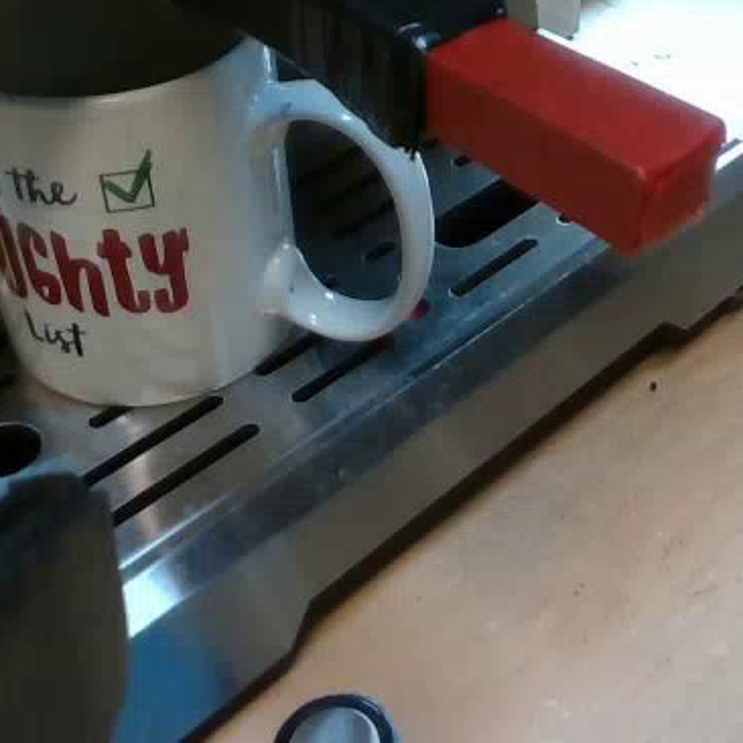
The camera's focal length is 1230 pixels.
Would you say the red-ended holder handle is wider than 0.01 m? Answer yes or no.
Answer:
Yes
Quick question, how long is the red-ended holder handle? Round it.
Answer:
I'd guess 0.05 m.
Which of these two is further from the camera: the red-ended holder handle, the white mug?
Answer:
It's the white mug.
